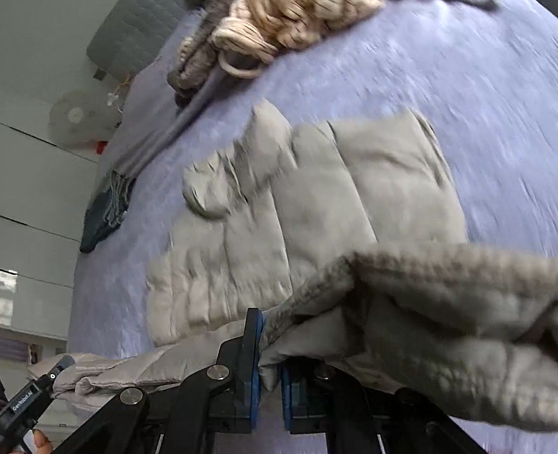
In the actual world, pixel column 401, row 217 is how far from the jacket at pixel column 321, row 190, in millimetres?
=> 92 millimetres.
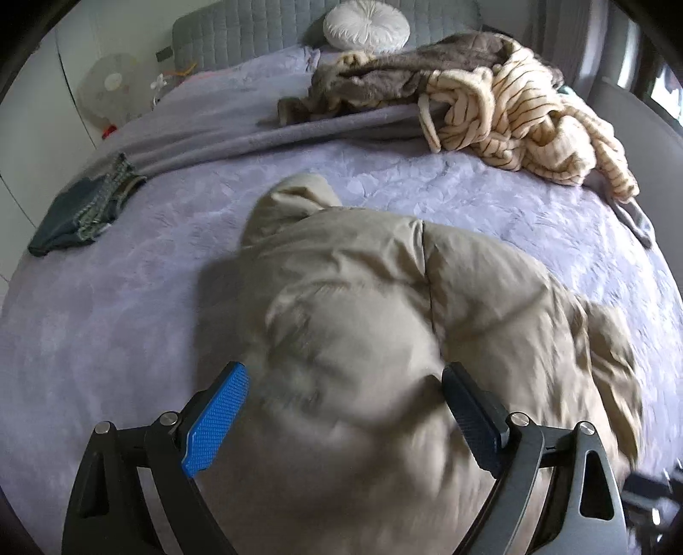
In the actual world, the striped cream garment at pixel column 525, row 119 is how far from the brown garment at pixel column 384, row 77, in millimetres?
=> 246 millimetres.
